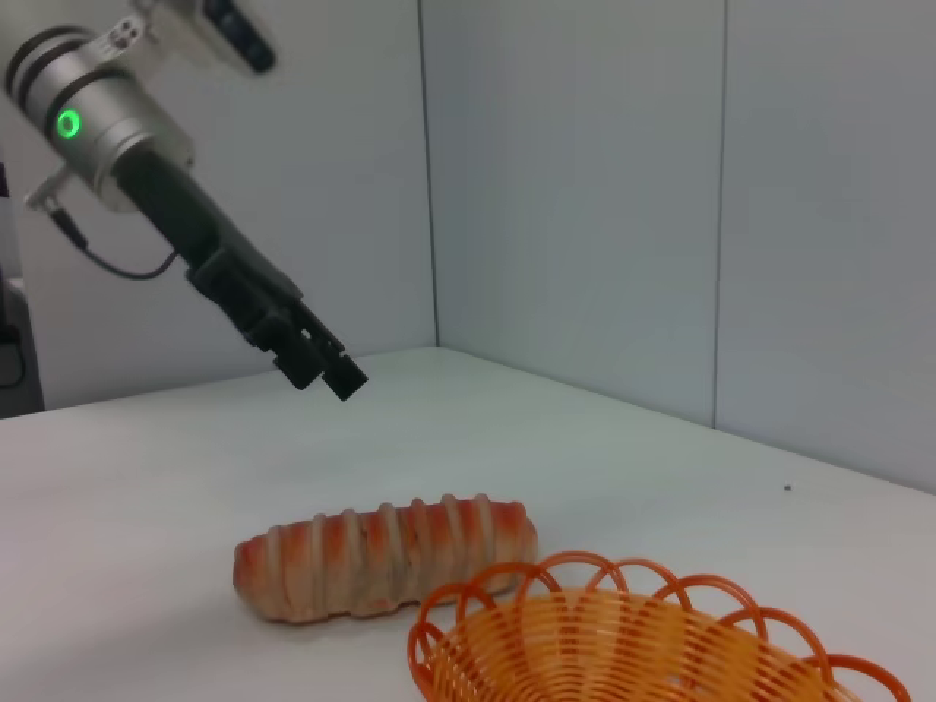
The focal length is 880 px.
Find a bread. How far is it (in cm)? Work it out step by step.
Pixel: (356, 563)
Edge pixels: (235, 584), (536, 532)
Apparent size = √((536 - 235)² + (584 - 532)²) = 305 px
Physical size ≈ 14.3 cm
Depth = focal length × physical size / apparent size = 880 × 14.3 / 305 = 41.3 cm
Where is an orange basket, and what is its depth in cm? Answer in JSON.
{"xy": [587, 642], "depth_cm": 34.3}
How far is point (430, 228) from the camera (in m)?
0.987
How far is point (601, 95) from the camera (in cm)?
71.5
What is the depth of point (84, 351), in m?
0.816
